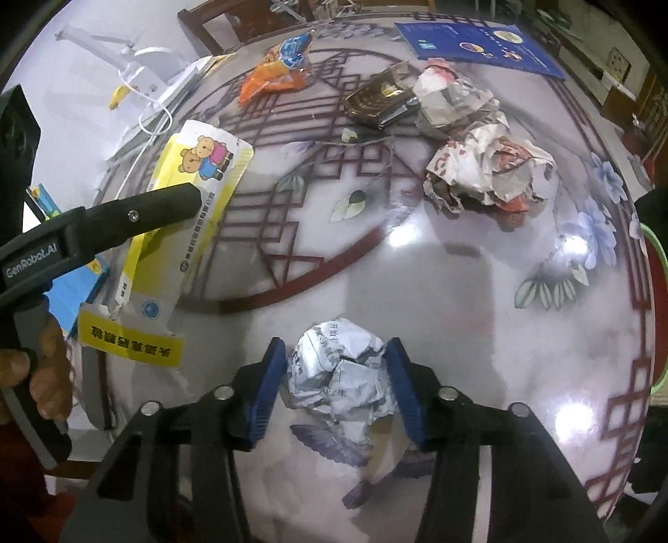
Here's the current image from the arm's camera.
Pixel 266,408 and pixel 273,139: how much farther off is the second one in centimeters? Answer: 15.5 cm
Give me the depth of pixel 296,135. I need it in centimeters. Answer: 22.9 cm
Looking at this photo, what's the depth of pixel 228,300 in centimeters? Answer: 19.4 cm
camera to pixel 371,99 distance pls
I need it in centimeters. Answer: 20.1 cm
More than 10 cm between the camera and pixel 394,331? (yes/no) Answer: yes
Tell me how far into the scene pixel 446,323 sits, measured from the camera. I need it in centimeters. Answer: 15.0 cm
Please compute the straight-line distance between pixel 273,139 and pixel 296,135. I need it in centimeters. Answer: 2.7 cm
